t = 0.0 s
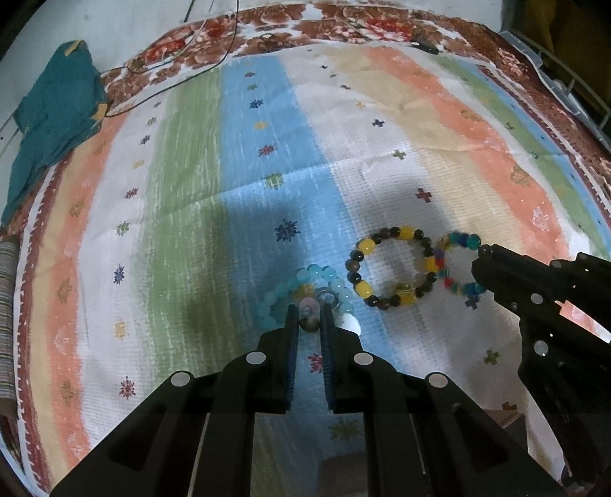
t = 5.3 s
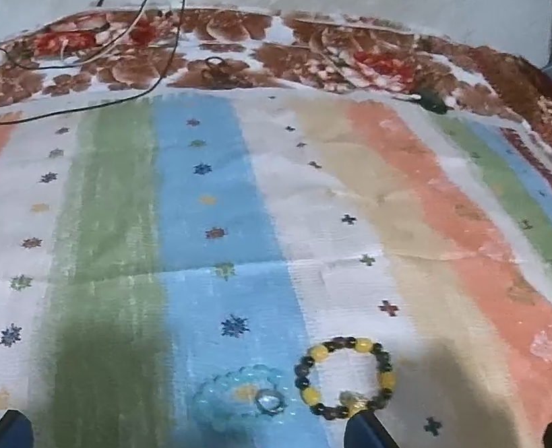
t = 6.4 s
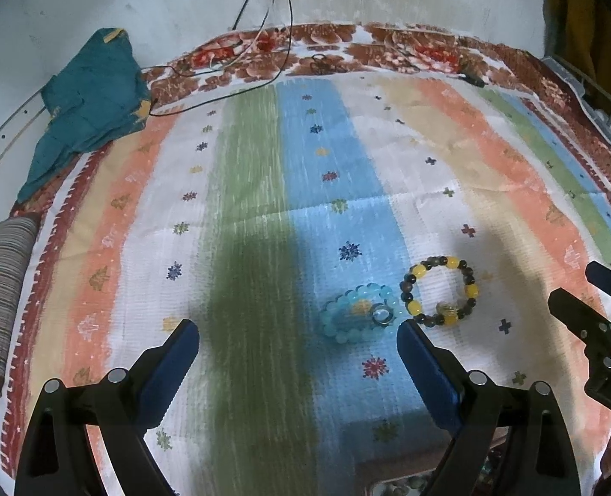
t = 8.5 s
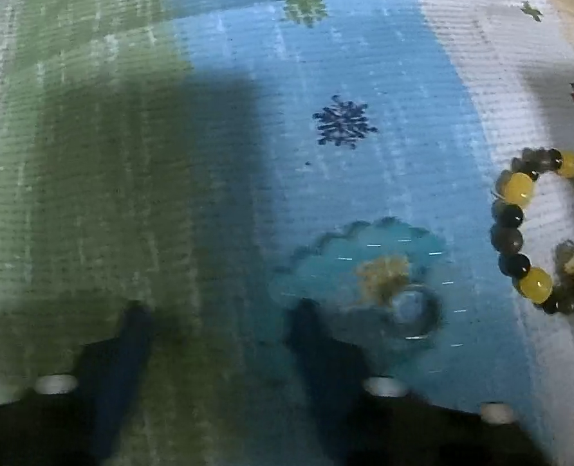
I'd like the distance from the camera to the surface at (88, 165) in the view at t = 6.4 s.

43.8 cm

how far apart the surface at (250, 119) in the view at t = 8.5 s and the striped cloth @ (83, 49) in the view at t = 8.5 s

8.2 cm

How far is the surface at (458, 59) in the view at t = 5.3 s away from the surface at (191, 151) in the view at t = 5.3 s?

81.8 cm

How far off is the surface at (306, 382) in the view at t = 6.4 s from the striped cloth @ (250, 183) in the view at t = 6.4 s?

24.8 cm

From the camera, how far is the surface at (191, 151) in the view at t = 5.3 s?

52.5 cm

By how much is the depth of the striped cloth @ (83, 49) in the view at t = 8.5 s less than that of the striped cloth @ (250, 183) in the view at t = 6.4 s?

19.0 cm

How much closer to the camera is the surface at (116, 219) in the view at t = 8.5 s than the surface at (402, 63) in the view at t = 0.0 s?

25.8 cm

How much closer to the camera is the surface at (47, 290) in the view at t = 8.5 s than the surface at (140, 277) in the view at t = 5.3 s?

24.3 cm

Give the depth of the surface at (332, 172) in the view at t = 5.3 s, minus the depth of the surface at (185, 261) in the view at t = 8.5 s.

41.2 cm

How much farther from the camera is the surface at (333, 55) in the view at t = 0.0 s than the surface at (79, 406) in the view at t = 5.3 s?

15.3 cm

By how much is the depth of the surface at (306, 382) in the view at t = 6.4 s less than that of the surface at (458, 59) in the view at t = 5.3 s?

76.4 cm

